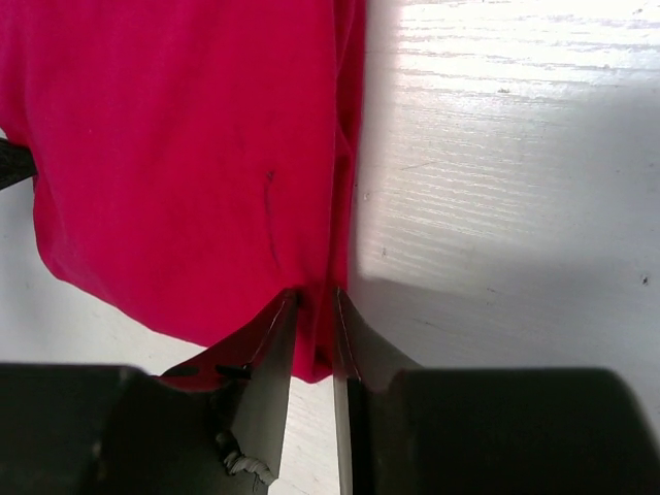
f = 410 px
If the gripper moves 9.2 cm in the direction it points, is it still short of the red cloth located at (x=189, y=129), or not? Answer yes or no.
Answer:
No.
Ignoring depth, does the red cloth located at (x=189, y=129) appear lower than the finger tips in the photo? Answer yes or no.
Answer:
No.
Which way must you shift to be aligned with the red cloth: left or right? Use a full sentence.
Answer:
With respect to the fingers, the red cloth is located on the left.
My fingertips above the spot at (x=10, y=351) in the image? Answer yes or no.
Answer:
Yes.
